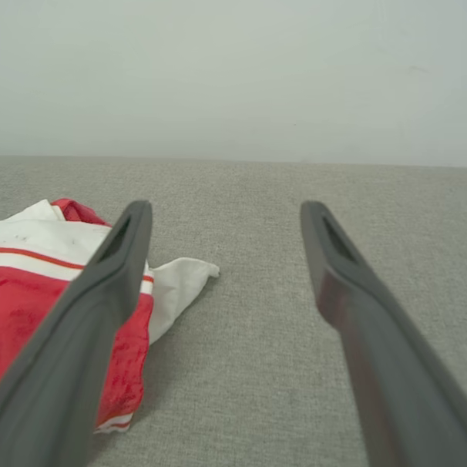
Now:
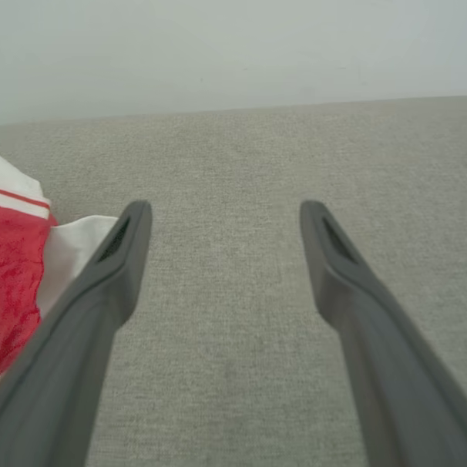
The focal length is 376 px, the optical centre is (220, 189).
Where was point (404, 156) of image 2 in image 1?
[447, 223]
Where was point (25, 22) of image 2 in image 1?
[106, 67]
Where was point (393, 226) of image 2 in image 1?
[436, 288]
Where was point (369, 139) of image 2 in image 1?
[414, 205]
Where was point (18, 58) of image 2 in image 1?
[94, 97]
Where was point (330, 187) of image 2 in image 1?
[379, 246]
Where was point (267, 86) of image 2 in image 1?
[314, 141]
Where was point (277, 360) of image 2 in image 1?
[333, 394]
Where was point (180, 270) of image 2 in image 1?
[248, 306]
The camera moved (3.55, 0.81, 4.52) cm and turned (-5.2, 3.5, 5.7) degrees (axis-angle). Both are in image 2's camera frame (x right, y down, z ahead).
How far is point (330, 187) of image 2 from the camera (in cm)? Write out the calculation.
In image 1: (379, 246)
Lens distortion: small
Without the rotation = (379, 246) rotated by (5.2, -3.5, -5.7) degrees = (355, 196)
Parallax in x = 355 - 330 = 25 px
Pixels from centre = 355 - 220 = 135 px
Depth = (focal length * move right - pixels from centre * move ahead) / parallax = (376 * 3.55 - 135 * 4.52) / 25 = (1334.8 - 610.2) / 25 = 724.6 / 25 = 29.0 cm
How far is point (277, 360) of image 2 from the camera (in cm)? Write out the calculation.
In image 1: (333, 394)
Lens distortion: small
Without the rotation = (333, 394) rotated by (5.2, -3.5, -5.7) degrees = (321, 339)
Parallax in x = 321 - 277 = 44 px
Pixels from centre = 321 - 220 = 101 px
Depth = (focal length * move right - pixels from centre * move ahead) / parallax = (376 * 3.55 - 101 * 4.52) / 44 = (1334.8 - 456.52) / 44 = 878.28 / 44 = 20.0 cm
